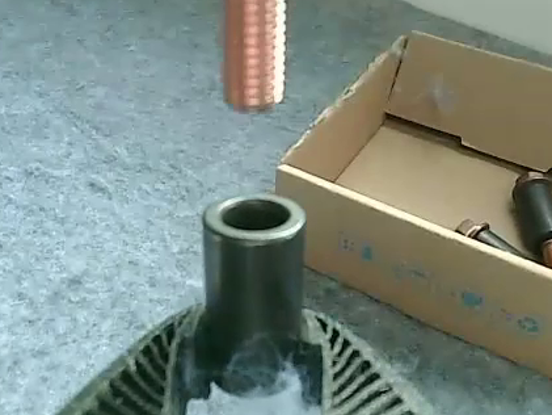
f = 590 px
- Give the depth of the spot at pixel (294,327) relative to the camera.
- Around 4.3 inches.
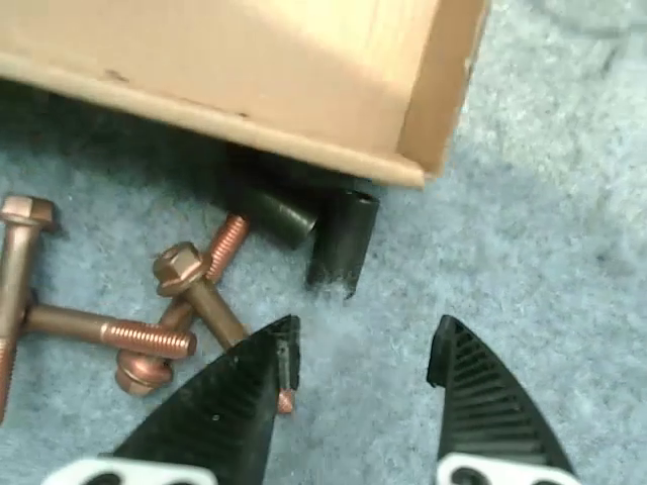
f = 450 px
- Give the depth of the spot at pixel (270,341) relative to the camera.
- Around 4.5 inches.
